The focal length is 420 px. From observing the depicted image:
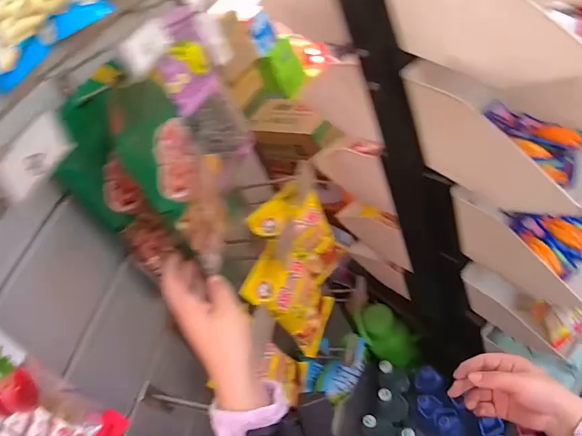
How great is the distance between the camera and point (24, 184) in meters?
0.218

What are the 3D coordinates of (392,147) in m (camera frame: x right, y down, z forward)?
(0.156, -0.108, 0.626)

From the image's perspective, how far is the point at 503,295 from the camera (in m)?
0.729

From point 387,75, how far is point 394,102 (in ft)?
0.136

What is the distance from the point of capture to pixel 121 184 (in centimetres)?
40.4

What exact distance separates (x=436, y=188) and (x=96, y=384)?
0.543m

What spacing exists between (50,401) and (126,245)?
18.6 centimetres

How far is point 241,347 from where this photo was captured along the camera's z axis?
0.332 meters

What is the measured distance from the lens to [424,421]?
3.555ft

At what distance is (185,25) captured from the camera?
52.8cm

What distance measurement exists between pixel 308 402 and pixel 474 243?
1.457 ft

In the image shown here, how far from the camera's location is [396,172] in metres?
0.679

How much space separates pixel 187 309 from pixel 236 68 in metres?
1.293

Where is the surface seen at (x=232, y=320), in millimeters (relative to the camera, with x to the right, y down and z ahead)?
(-49, 86, 339)

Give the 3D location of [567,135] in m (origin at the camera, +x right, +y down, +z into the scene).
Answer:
(0.418, -0.116, 0.523)

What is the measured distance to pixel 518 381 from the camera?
13.46 inches

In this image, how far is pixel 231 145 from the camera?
607mm
